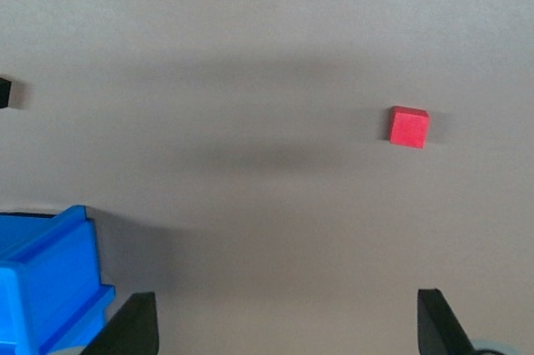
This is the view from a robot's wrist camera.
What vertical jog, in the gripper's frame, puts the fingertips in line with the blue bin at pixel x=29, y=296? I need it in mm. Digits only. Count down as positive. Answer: 133
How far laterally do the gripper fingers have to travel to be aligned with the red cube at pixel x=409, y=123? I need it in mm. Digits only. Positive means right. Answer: 110
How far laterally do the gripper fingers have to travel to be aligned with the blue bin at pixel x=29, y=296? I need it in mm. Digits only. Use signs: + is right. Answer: -279
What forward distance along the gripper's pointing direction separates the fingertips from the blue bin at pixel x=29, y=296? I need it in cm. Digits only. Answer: 27.0
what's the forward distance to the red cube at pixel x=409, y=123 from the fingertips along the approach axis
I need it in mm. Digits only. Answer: 303
